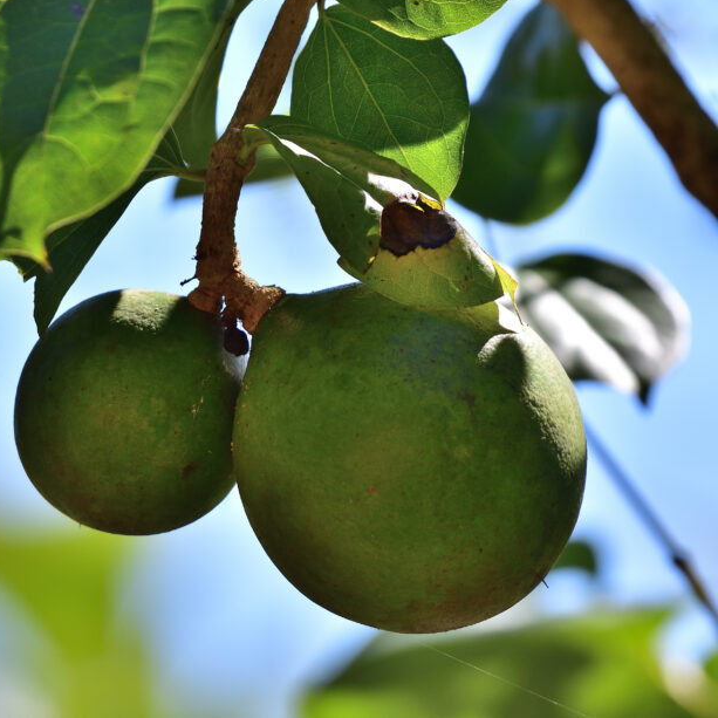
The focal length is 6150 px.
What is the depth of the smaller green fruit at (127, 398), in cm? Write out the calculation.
Endpoints: (127, 290), (127, 535)
True size ≈ 5.9 cm
Apparent size = 535 − 290 = 245 px
Distance = focal length × true size / apparent size = 6150 × 5.9 / 245 = 148.1 cm
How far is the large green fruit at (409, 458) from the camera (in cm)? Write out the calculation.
Endpoints: (232, 458), (586, 458)
True size ≈ 8.2 cm
Apparent size = 586 − 232 = 354 px
Distance = focal length × true size / apparent size = 6150 × 8.2 / 354 = 142.5 cm
